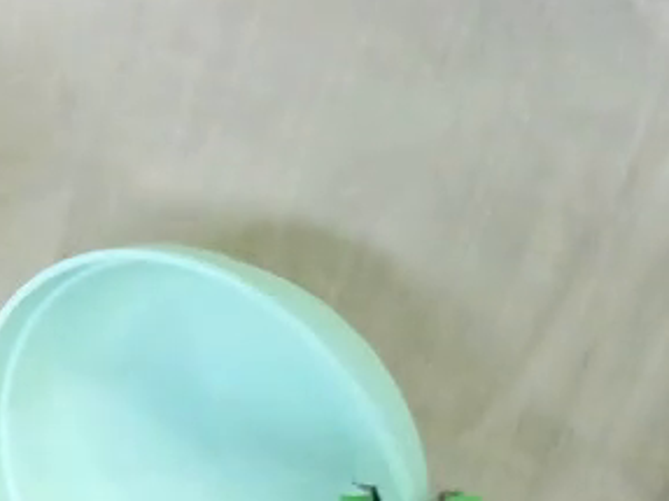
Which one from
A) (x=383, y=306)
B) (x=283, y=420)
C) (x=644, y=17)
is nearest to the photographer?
(x=283, y=420)

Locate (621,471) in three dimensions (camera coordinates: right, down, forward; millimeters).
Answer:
(76, 58, 210)

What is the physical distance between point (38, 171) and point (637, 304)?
16.3 cm

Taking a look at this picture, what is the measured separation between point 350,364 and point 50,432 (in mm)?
81

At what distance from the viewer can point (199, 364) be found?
171 mm

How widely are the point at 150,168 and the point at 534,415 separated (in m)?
0.119

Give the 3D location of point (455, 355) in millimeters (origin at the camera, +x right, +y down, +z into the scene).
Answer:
(31, 26, 211)

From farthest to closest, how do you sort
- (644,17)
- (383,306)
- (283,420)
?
(383,306), (644,17), (283,420)

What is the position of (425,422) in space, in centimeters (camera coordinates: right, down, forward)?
(2.3, 4.4, 21.4)

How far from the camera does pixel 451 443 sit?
21.4 cm

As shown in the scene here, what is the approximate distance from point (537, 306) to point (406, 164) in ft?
0.158

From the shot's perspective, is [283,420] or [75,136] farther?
[75,136]

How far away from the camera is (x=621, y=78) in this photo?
19.5 centimetres

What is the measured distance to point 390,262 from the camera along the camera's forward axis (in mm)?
211

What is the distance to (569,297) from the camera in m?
0.206

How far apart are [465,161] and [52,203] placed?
111mm

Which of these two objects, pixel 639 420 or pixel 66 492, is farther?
pixel 639 420

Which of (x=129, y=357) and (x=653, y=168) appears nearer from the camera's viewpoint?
(x=129, y=357)

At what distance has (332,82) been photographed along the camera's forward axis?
0.679 ft

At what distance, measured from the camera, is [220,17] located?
0.685ft

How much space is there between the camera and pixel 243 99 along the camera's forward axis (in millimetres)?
211

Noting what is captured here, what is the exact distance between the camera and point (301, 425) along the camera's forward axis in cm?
16.4

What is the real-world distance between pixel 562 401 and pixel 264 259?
0.279ft
